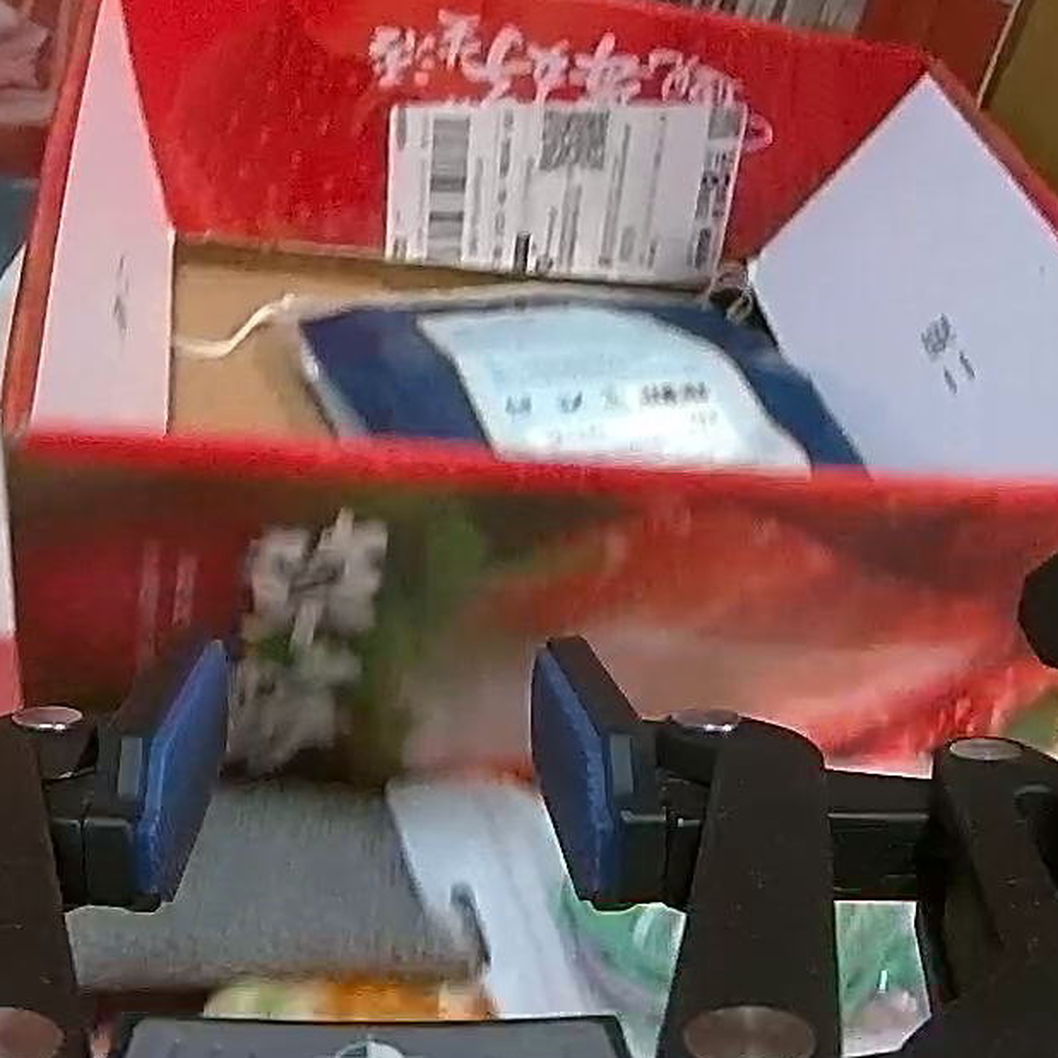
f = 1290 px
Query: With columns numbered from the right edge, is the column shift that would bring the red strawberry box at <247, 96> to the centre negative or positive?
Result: negative
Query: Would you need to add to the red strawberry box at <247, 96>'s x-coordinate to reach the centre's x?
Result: yes
